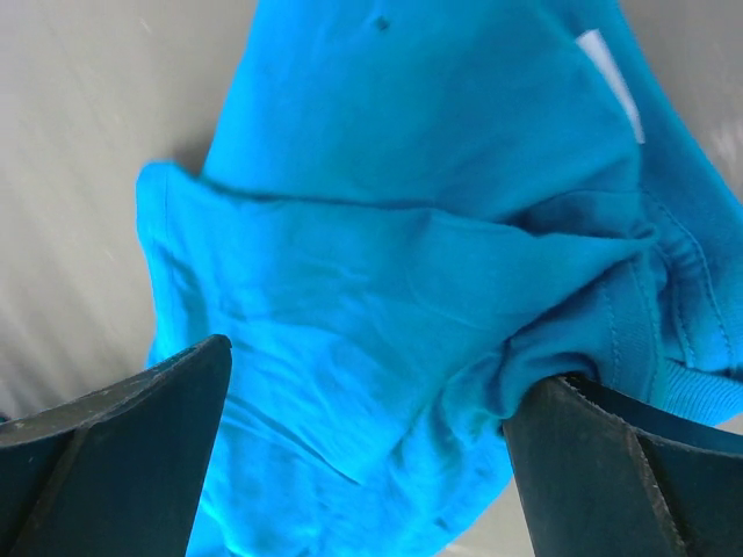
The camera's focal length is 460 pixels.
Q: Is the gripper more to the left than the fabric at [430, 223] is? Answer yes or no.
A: yes
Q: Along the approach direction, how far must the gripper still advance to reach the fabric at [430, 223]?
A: about 11 millimeters
